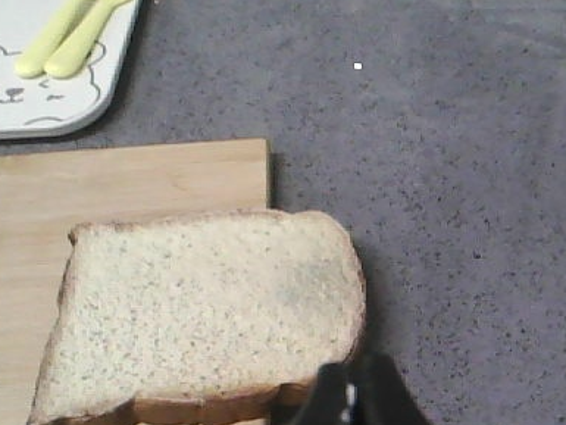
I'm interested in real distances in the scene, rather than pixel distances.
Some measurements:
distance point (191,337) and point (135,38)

The distance is about 12 in.

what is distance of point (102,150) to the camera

Approximately 17 in.

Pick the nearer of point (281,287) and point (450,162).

That's point (281,287).

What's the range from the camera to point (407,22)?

Estimated at 21 in.

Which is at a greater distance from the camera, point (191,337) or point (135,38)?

Point (135,38) is the more distant one.

